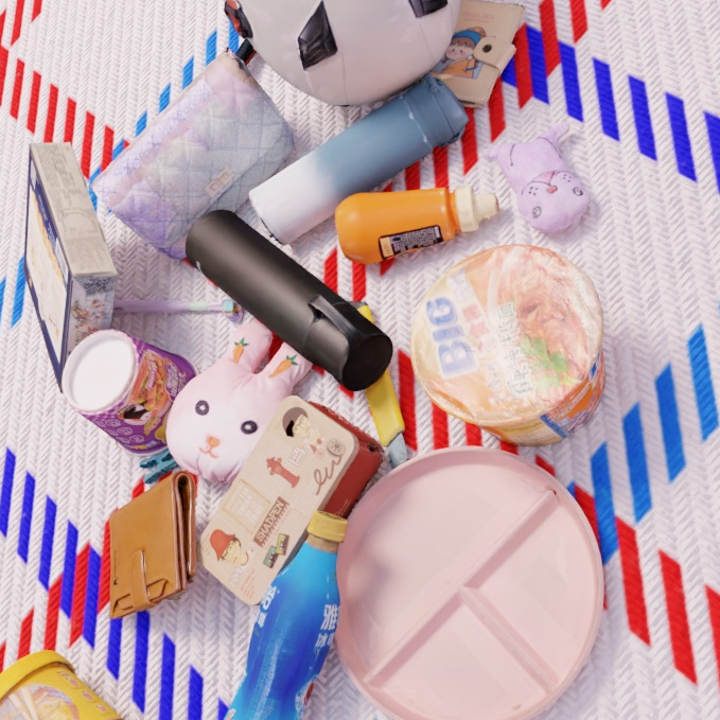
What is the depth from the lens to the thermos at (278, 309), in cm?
89.8
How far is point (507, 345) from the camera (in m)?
0.729
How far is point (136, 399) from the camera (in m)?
0.882
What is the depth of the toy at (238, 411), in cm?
90.5
